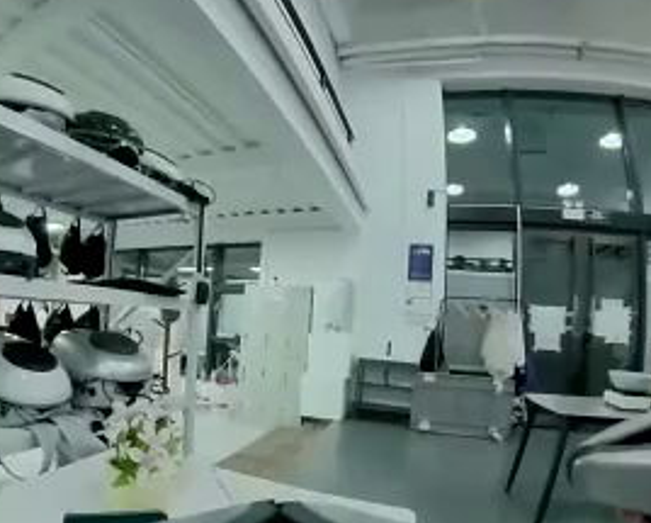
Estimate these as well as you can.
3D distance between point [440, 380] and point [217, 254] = 371.1 centimeters.
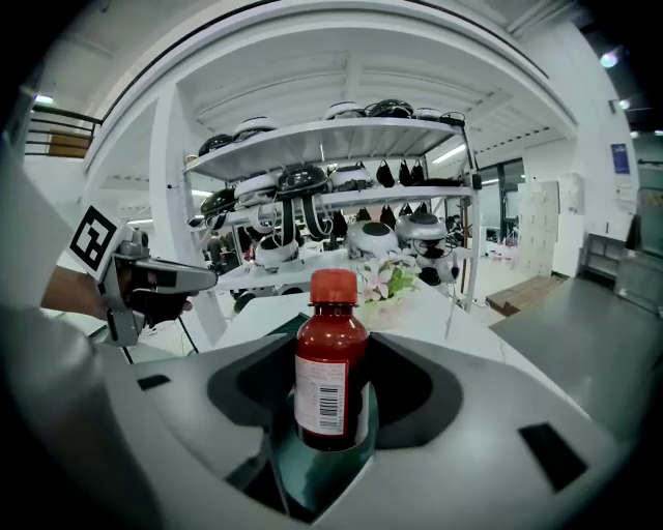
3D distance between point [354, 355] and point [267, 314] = 48.9 centimeters.
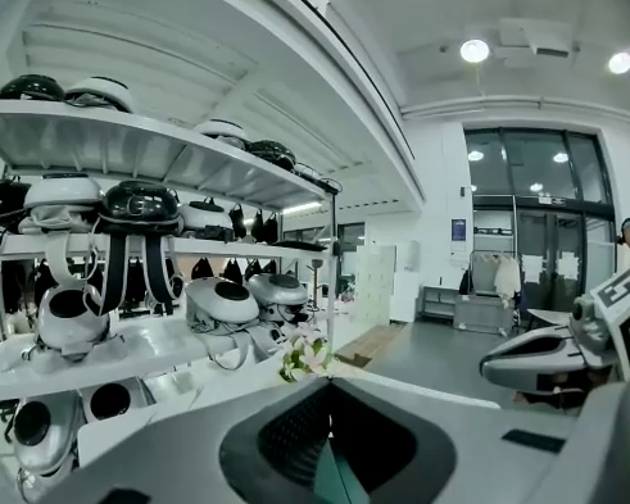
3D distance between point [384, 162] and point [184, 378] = 284.9 centimeters.
